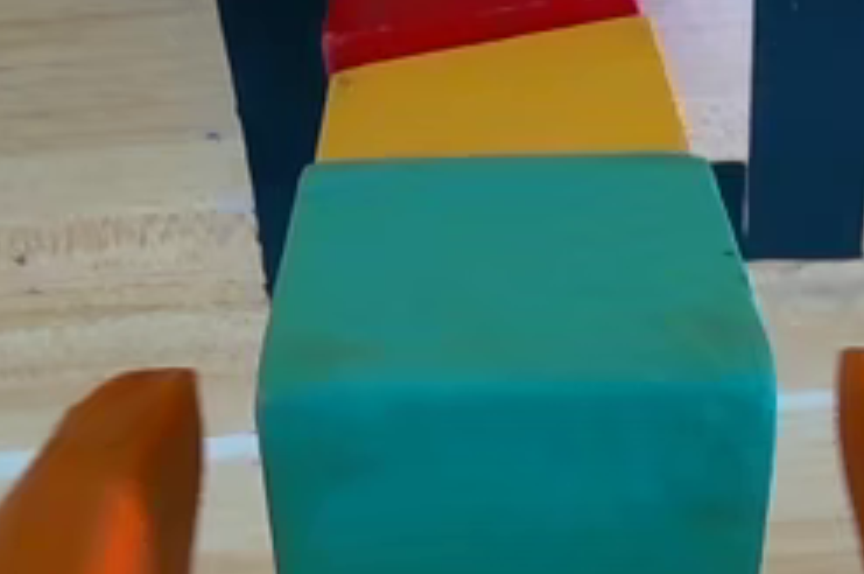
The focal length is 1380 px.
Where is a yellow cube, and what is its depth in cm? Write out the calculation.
Location: (585, 89)
Edge pixels: (329, 93), (668, 85)
Span in the image = sqrt((668 - 329)**2 + (93 - 85)**2) = 339 px
Actual span ~ 4.0 cm
Depth = focal length * actual span / span in the image = 1380 * 4.0 / 339 = 16.3 cm
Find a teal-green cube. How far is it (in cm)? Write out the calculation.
Location: (515, 411)
Edge pixels: (260, 446), (771, 446)
Span in the image = 771 - 260 = 511 px
Actual span ~ 4.1 cm
Depth = focal length * actual span / span in the image = 1380 * 4.1 / 511 = 11.1 cm
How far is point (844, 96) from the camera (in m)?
0.219
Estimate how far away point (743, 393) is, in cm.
10.7
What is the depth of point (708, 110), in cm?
22.1
